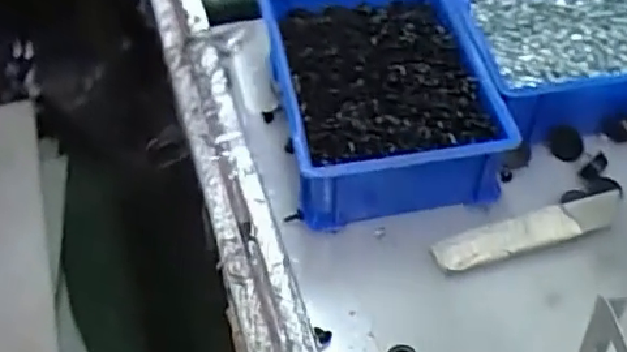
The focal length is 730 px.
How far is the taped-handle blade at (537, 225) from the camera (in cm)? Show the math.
Opposite edges: (434, 259), (618, 205)
True size ≈ 13.1 cm
Size in pixels = √((618 - 434)² + (259 - 205)²) = 192 px
Distance from the camera = focal length · true size / size in pixels = 730 · 13.1 / 192 = 49.8 cm
